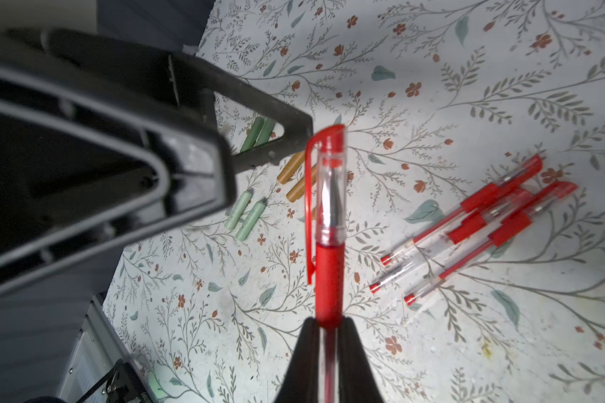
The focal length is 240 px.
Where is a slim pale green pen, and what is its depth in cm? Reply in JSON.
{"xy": [258, 207], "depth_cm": 31.9}
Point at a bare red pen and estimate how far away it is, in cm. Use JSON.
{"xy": [329, 139], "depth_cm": 7.7}
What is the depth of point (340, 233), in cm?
8.1
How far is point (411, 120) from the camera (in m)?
0.25
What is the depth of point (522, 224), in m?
0.18
